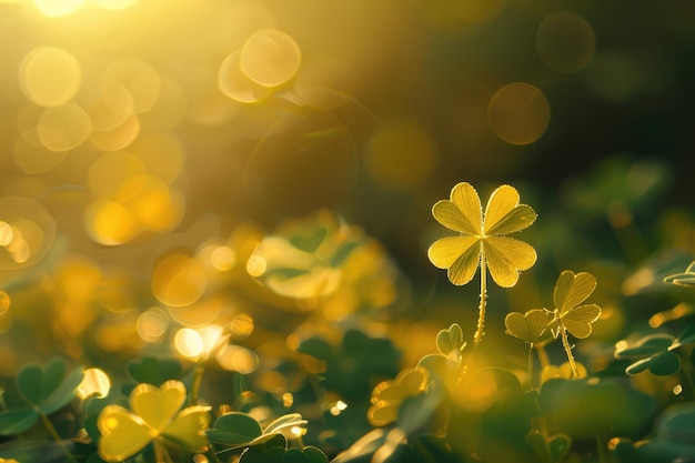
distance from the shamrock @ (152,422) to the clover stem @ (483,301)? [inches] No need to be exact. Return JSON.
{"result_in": 3}
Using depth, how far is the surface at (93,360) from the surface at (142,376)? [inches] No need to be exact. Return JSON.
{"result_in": 3}
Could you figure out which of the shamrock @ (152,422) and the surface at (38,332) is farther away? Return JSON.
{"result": "surface at (38,332)"}
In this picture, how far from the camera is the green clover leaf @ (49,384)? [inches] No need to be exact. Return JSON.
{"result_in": 11}
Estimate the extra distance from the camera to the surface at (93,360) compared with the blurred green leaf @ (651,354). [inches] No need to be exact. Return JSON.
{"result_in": 4}
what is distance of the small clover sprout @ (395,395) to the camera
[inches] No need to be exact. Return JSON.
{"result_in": 10}
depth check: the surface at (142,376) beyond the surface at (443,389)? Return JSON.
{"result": true}
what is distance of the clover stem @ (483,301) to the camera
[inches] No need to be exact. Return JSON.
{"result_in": 10}
